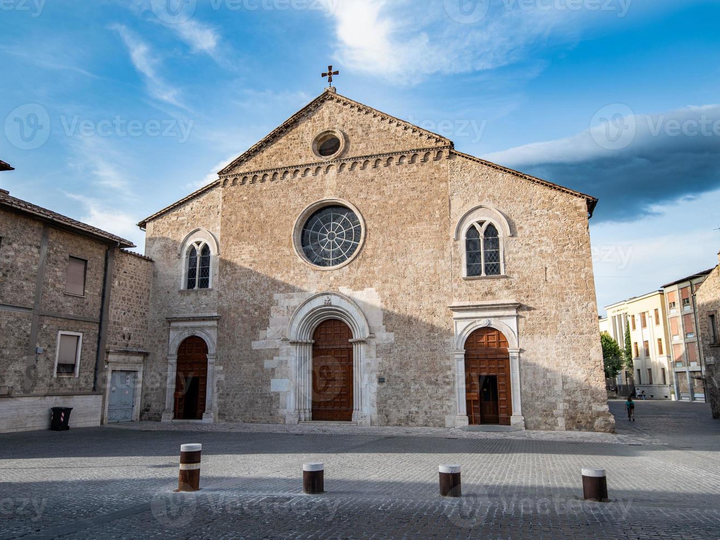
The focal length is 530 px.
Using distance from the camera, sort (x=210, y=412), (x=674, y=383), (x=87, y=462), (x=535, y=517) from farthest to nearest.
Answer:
1. (x=674, y=383)
2. (x=210, y=412)
3. (x=87, y=462)
4. (x=535, y=517)

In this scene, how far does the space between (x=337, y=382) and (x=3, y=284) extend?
1144cm

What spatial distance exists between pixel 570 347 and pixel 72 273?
57.2ft

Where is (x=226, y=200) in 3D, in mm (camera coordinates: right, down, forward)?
(-5662, -2950, 22487)

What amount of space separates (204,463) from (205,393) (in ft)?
36.0

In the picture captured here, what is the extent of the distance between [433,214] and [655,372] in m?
41.7

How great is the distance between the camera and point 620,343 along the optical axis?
2425 inches

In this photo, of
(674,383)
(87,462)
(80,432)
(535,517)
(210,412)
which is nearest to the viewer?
(535,517)

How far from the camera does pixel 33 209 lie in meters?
17.3

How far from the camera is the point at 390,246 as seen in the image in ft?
65.4

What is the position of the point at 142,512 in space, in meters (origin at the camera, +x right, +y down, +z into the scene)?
(-2.72, 3.02, 6.64)

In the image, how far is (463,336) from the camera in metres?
18.5

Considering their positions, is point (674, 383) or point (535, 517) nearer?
point (535, 517)

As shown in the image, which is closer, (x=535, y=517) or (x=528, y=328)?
(x=535, y=517)

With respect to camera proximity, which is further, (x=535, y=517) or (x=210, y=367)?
(x=210, y=367)

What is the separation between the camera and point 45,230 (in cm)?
1796

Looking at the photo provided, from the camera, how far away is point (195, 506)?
690 centimetres

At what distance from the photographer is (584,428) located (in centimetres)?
1694

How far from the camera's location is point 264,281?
69.5ft

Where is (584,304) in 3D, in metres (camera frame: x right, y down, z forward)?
(7.40, 1.13, 17.55)

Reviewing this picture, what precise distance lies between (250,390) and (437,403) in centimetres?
716

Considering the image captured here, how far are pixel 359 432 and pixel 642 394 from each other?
44401mm

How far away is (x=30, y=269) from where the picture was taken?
57.0 feet
